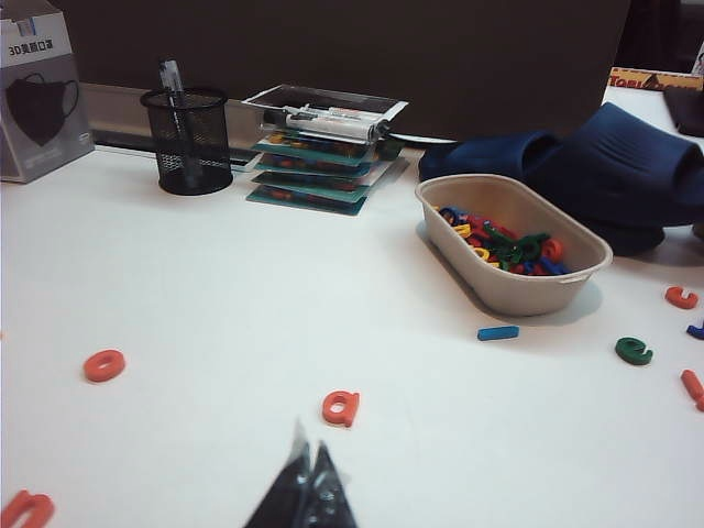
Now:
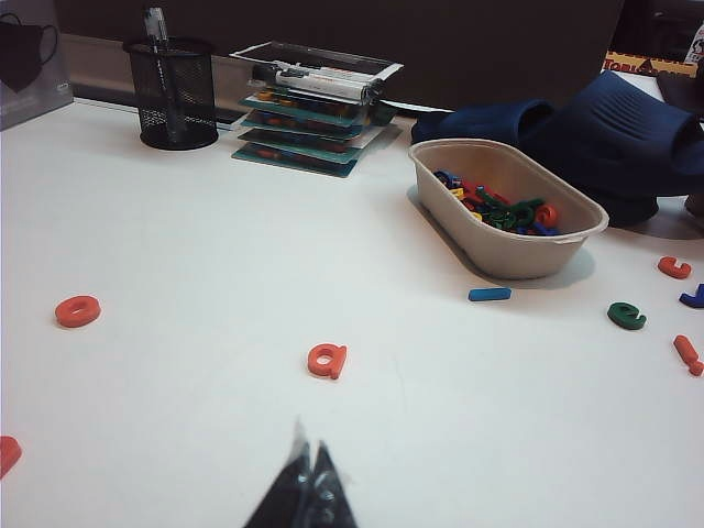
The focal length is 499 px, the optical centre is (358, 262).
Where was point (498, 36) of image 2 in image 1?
[500, 70]
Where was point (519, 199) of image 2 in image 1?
[526, 233]
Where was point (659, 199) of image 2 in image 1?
[665, 229]
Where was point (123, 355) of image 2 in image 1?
[148, 408]
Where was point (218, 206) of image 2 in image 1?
[234, 251]
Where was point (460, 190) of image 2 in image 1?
[466, 226]
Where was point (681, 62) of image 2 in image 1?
[688, 74]
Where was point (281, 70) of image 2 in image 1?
[290, 114]
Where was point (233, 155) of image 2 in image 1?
[248, 198]
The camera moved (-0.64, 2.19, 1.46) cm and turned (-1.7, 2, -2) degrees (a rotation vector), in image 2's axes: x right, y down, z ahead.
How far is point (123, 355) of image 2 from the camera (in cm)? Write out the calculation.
Match in image 1: (148, 408)
Lens distortion: small
With the camera's turn undone = (148, 408) rotated by (1.7, -2, 2) degrees = (124, 386)
Shift in y = 386 - 355 = 31 px
Pixels from centre = 386 - 262 = 124 px
Depth = (focal length * move down - pixels from centre * move ahead) / shift = (499 * 2.19 - 124 * 1.46) / 31 = (1092.81 - 181.04) / 31 = 911.77 / 31 = 29.4 cm
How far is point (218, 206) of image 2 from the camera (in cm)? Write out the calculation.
Match in image 1: (234, 251)
Lens distortion: small
With the camera's turn undone = (234, 251) rotated by (1.7, -2, 2) degrees = (216, 231)
Shift in y = 231 - 206 = 25 px
Pixels from centre = 231 - 262 = -31 px
Depth = (focal length * move down - pixels from centre * move ahead) / shift = (499 * 2.19 - (-31) * 1.46) / 25 = (1092.81 - (-45.26)) / 25 = 1138.07 / 25 = 45.5 cm
